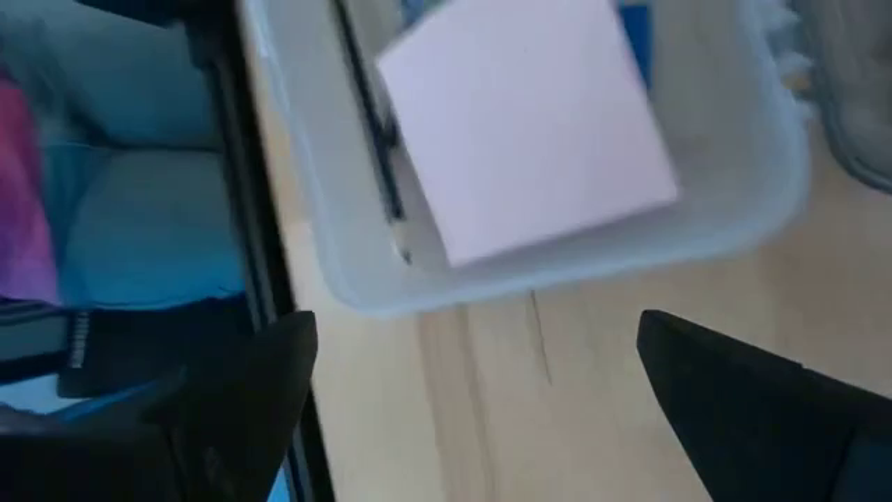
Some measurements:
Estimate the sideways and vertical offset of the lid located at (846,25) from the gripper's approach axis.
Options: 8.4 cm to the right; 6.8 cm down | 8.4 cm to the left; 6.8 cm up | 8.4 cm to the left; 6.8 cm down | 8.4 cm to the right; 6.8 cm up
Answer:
8.4 cm to the right; 6.8 cm up
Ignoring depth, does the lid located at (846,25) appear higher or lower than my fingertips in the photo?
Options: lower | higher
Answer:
higher
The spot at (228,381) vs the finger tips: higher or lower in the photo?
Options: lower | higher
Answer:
lower
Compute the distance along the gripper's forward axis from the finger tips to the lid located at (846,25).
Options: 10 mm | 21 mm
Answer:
21 mm
